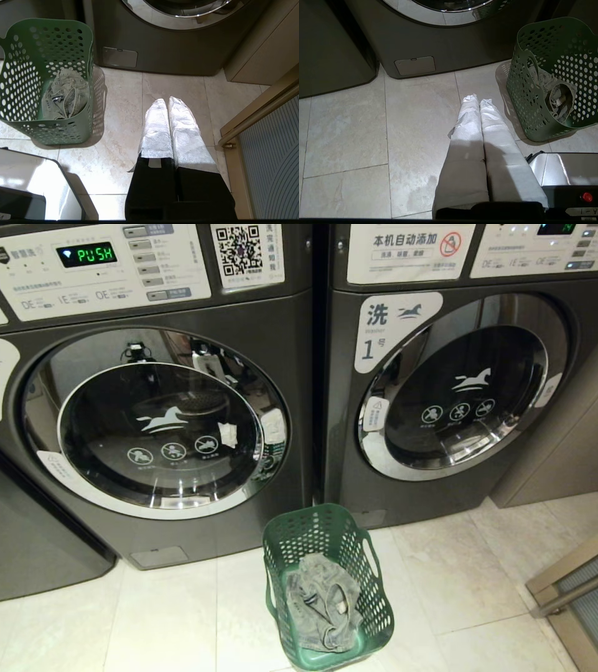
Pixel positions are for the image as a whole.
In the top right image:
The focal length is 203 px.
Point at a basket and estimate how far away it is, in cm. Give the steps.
Position in the image: (569, 77)
Edges: (549, 20), (583, 128)
Apparent span = √((583 - 549)² + (128 - 20)²) = 113 px
Physical span ≈ 43.6 cm
Distance = focal length × physical span / apparent span = 203 × 43.6 / 113 = 78.3 cm
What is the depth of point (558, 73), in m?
0.889
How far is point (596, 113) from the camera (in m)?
0.725
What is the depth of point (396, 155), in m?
0.856
